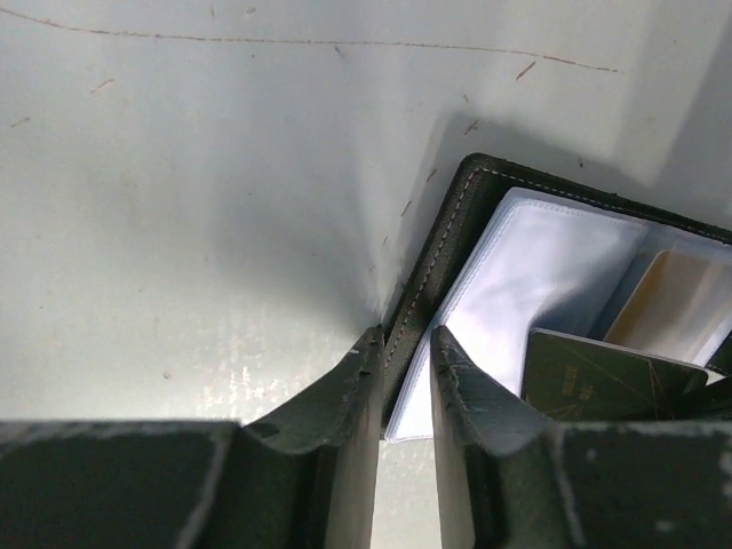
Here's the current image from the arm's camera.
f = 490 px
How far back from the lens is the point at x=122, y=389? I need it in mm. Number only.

139

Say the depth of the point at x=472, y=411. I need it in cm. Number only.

8.2

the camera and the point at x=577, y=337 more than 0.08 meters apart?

yes

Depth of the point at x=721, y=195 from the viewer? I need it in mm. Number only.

161

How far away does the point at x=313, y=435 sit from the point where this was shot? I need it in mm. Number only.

72

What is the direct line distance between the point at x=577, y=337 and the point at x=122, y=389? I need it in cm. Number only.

13.5

